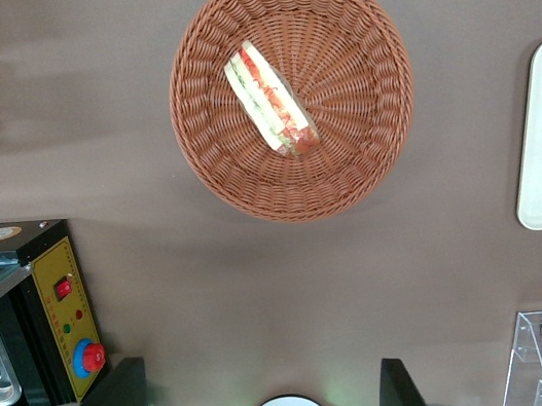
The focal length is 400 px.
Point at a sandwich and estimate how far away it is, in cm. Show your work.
Position in the image: (271, 100)
Opposite edges: (248, 114), (288, 87)
Size in pixels = sqrt((288 - 248)**2 + (114 - 87)**2) = 48 px
Actual size ~ 5.3 cm
Distance from the camera = focal length * actual size / size in pixels = 400 * 5.3 / 48 = 44.2 cm
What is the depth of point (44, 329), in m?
0.518
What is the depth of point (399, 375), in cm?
13.0
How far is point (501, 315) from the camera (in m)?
0.661
